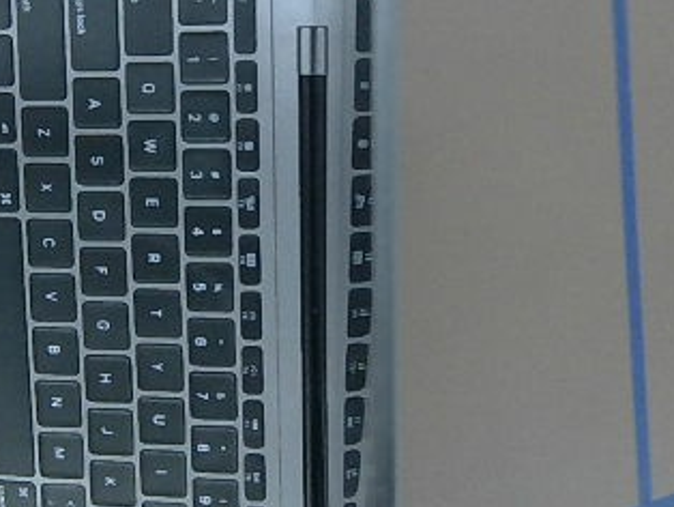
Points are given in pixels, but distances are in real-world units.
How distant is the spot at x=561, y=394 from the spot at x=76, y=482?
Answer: Just about 27.1 centimeters.
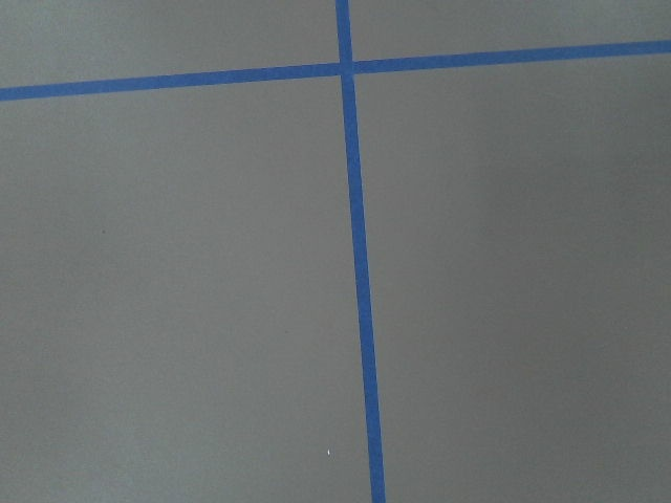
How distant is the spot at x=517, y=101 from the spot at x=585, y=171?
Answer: Just about 7.4 centimeters.
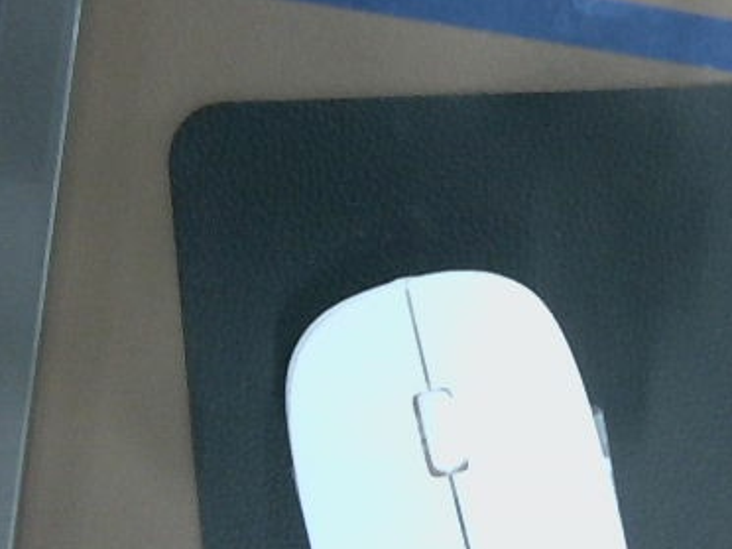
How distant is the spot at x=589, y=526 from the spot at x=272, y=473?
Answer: Just about 6.7 centimeters.
